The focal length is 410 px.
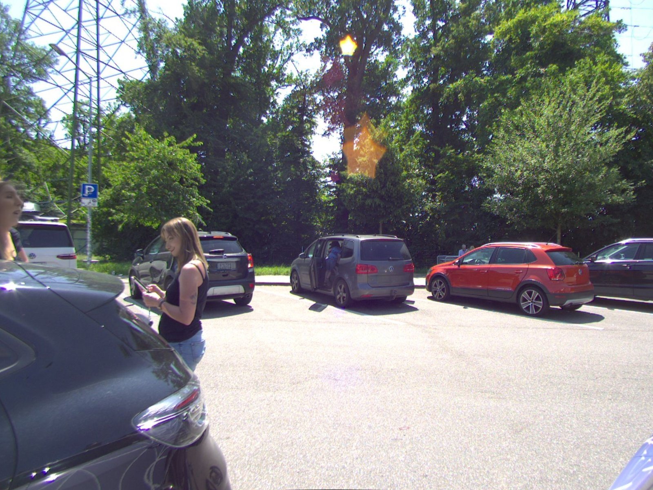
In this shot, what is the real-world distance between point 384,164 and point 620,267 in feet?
36.2

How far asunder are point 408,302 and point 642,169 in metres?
17.0

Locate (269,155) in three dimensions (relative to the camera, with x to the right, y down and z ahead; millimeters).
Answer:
(-3980, -6081, 28610)

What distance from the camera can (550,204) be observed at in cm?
1692

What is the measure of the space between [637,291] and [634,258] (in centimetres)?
73

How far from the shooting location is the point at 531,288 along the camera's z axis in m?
8.24

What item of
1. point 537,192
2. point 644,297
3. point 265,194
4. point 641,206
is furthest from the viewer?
point 265,194

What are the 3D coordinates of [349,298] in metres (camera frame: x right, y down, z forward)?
(0.51, 1.15, 9.02)

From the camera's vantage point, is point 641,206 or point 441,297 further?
point 641,206

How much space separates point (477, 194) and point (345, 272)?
1769 cm

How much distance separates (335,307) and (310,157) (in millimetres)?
19682

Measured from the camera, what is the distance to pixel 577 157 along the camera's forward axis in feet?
55.7

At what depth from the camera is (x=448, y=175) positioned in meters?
24.5

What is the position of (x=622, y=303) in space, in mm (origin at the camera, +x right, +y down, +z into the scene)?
(7205, 1367, 9738)

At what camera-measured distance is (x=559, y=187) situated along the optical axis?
1685 centimetres

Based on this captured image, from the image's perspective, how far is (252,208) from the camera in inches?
1092

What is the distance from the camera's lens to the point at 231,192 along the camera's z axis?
27037 mm

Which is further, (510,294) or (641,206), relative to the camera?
(641,206)

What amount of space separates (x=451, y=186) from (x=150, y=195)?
1653cm

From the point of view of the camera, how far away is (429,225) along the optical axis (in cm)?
2472

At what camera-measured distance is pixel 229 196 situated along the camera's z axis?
26.2m

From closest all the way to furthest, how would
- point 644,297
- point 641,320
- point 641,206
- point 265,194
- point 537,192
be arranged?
point 641,320, point 644,297, point 537,192, point 641,206, point 265,194

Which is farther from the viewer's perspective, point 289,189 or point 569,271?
point 289,189
